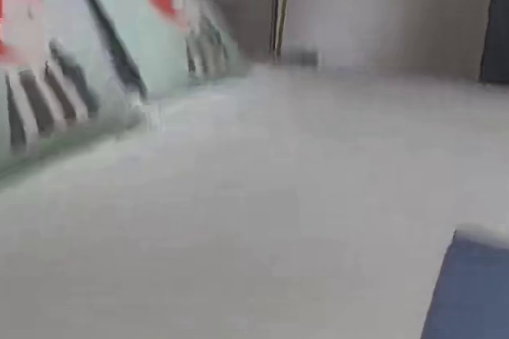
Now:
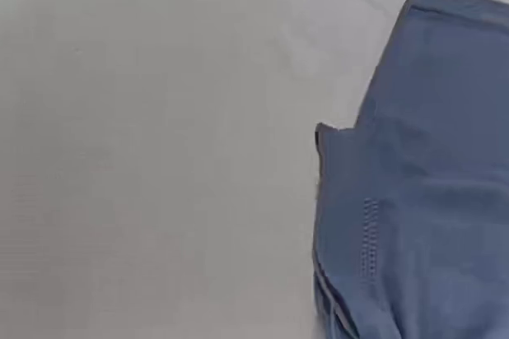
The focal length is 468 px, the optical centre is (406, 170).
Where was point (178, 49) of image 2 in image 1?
[288, 271]
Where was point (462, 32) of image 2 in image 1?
[490, 270]
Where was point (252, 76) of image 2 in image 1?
[346, 300]
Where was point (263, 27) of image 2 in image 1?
[348, 260]
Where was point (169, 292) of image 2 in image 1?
out of view
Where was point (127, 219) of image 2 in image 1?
out of view
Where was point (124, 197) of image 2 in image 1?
out of view
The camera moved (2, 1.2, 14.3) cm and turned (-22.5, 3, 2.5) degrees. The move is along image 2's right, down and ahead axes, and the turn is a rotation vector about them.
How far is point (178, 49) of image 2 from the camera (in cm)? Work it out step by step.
Same point in image 1: (288, 271)
Lens distortion: too large to triangulate
Depth by eye ≈ 28.6 cm
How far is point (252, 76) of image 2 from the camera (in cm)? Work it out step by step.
Same point in image 1: (346, 300)
Lens distortion: too large to triangulate
Depth by eye ≈ 26.9 cm
